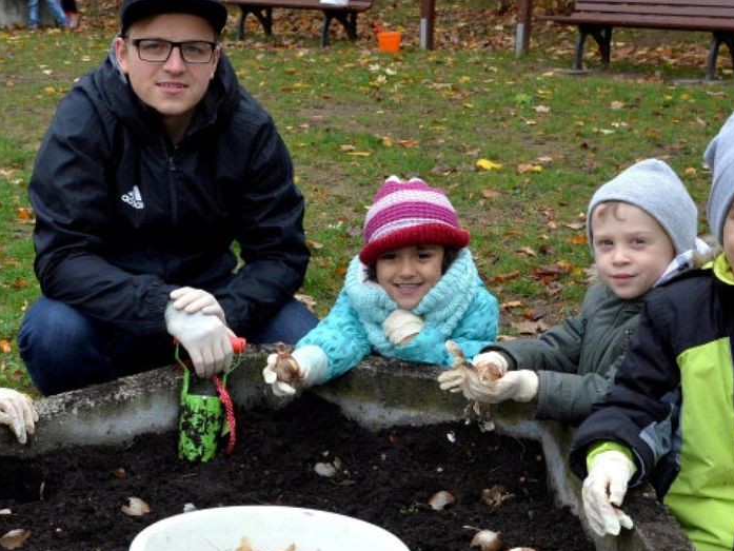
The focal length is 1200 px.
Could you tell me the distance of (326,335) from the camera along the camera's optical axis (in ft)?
10.6

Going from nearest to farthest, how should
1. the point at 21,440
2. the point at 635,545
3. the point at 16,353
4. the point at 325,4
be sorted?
the point at 635,545
the point at 21,440
the point at 16,353
the point at 325,4

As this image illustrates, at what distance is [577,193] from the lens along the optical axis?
6985 millimetres

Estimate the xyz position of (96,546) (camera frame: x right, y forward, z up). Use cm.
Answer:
(-60, 265, -60)

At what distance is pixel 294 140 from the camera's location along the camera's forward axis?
833cm

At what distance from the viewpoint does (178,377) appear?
3177 millimetres

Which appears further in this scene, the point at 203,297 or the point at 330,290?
the point at 330,290

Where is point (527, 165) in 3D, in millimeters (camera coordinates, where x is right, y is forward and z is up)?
(1008, 7596, 692)

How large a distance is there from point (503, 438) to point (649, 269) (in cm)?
57

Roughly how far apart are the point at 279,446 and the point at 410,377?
393 millimetres

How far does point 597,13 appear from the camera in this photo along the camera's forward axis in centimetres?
1172

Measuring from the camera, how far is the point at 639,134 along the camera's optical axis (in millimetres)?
8523

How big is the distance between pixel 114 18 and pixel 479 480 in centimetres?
1456

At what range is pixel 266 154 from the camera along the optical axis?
139 inches

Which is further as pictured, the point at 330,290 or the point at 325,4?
the point at 325,4

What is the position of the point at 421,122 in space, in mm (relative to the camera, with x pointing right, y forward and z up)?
(409, 8979, 1145)

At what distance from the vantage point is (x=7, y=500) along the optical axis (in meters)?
2.82

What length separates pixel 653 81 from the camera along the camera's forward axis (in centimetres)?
1090

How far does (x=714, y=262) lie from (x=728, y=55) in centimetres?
1072

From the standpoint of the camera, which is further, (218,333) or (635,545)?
(218,333)

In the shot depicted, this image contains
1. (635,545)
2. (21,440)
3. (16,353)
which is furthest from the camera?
(16,353)

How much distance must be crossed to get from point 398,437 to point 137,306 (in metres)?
0.79

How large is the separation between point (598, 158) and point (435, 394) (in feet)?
16.2
